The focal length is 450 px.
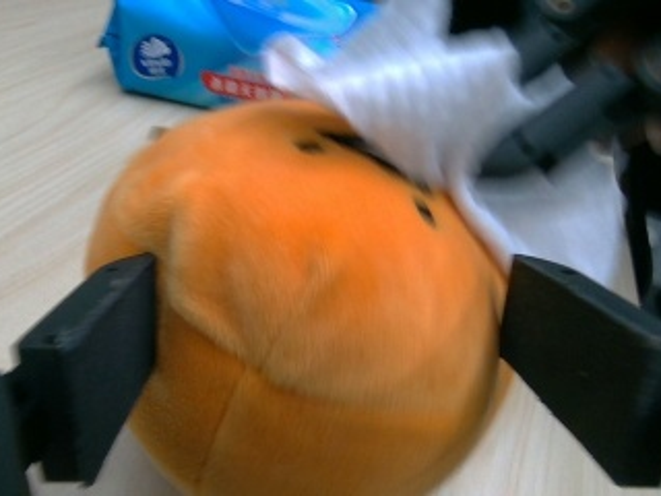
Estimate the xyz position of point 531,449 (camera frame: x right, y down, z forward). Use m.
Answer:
(0.075, 0.075, 0.173)

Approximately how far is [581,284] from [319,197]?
0.048m

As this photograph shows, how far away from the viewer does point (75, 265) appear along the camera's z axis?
18.9 centimetres

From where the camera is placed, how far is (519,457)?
0.170 metres

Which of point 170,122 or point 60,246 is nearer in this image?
point 60,246

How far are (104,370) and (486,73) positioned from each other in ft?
0.286

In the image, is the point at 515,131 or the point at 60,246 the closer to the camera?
the point at 515,131

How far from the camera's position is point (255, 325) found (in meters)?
0.071

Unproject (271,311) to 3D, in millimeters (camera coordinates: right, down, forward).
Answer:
(-9, 10, 70)

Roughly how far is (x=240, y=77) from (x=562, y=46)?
0.697 feet

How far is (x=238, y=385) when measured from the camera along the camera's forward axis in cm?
7.3

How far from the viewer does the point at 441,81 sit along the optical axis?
0.302ft

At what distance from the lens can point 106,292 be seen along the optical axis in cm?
6.7

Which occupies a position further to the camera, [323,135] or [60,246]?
[60,246]

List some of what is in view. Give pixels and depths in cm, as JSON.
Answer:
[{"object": "toy", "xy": [308, 311], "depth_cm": 7.6}]

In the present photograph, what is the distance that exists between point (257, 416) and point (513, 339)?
52mm

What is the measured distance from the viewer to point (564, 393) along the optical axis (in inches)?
3.07

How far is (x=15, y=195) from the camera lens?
0.696ft
